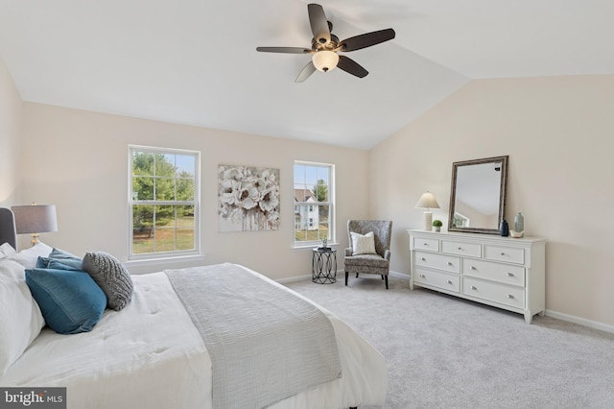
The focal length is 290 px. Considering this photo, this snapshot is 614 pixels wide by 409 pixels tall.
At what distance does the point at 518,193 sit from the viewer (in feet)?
12.1

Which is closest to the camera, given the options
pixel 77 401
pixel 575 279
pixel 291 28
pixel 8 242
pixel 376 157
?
pixel 77 401

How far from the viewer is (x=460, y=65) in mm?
3471

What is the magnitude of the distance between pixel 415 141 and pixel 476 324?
2.93m

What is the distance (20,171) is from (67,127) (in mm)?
638

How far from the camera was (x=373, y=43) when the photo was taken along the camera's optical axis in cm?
224

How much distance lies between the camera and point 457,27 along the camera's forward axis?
250cm

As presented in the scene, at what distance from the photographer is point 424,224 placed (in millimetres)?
4535

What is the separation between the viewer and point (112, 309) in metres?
1.78

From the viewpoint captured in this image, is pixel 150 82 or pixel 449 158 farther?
pixel 449 158

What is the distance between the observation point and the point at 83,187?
332cm

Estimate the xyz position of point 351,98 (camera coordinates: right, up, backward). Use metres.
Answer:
(0.61, 1.44, -3.96)

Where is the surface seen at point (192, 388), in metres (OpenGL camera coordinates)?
(-0.48, -0.77, -1.22)

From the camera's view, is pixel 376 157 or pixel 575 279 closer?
pixel 575 279

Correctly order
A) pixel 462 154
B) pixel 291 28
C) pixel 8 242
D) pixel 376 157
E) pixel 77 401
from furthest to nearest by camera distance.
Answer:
pixel 376 157 → pixel 462 154 → pixel 291 28 → pixel 8 242 → pixel 77 401

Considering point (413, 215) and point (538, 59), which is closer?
point (538, 59)

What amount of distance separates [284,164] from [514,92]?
128 inches

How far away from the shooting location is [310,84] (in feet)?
11.8

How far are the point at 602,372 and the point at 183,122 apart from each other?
190 inches

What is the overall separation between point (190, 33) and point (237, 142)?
182 centimetres

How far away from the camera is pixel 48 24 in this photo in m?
2.32

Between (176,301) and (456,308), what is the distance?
10.6 feet

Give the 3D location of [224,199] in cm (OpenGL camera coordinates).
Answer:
(-119, 8, -418)
